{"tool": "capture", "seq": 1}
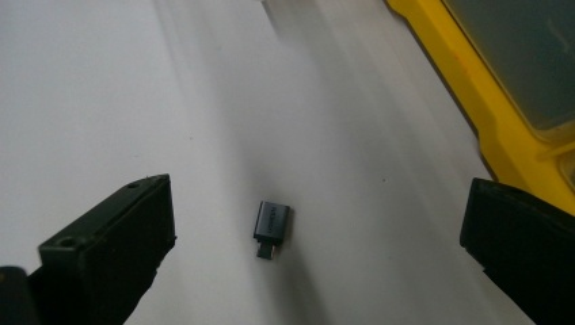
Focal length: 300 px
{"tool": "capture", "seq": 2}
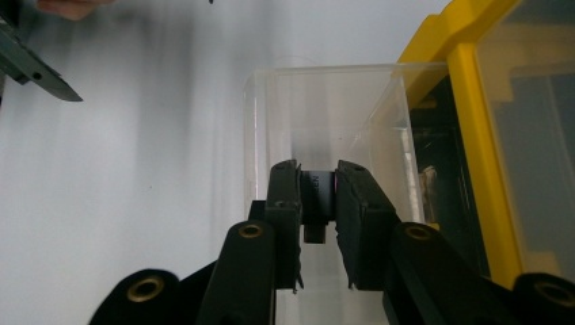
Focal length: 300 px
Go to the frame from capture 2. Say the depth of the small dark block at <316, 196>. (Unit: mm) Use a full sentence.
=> The small dark block at <316, 196> has a depth from the camera of 96 mm.
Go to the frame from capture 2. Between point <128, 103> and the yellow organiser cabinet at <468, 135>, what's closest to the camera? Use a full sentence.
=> Depth-wise, of point <128, 103> and the yellow organiser cabinet at <468, 135>, the nearer is the yellow organiser cabinet at <468, 135>.
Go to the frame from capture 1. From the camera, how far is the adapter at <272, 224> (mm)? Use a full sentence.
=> The camera is separated from the adapter at <272, 224> by 141 mm.
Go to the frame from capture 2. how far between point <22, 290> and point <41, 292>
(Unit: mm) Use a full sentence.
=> Measured point to point, point <22, 290> and point <41, 292> are 14 mm apart.
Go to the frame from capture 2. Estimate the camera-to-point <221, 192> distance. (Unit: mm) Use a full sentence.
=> From where the picture was taken, point <221, 192> is about 235 mm away.
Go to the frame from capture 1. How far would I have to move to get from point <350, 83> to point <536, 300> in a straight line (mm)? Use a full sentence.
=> Measured in 3D, the distance from point <350, 83> to point <536, 300> is 128 mm.
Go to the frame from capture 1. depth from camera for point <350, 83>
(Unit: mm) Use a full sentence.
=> The range from the camera to point <350, 83> is 168 mm.
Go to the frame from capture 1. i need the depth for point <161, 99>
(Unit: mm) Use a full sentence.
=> Point <161, 99> is at a depth of 169 mm.
